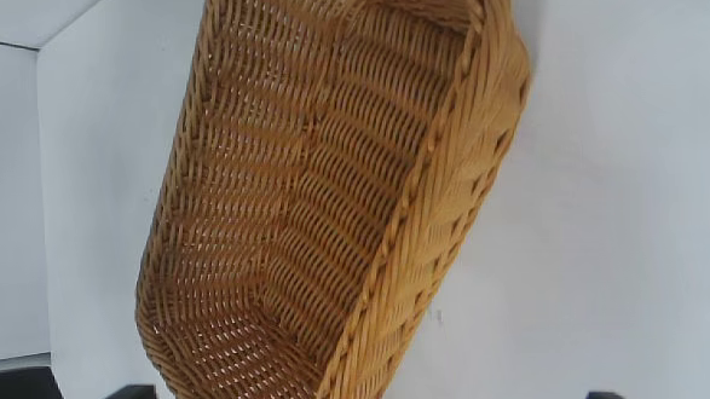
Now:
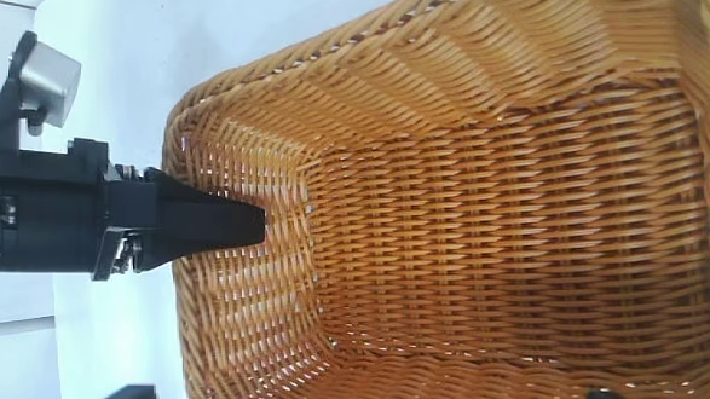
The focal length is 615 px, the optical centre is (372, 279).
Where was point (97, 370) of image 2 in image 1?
out of view
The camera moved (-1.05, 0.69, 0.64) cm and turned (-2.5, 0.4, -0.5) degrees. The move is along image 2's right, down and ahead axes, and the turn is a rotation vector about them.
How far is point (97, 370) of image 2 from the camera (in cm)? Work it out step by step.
In image 1: out of view, so can't triangulate
Estimated depth ~ 57.5 cm
